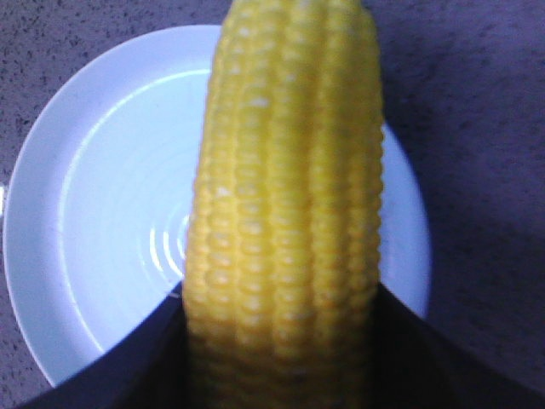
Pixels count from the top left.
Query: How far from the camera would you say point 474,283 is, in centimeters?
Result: 17.5
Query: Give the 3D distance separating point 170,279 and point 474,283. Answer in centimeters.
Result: 13.4
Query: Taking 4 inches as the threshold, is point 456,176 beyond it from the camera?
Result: yes
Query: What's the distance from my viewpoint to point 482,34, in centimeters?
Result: 17.7
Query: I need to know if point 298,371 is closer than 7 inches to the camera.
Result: yes
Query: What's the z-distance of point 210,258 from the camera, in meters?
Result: 0.087
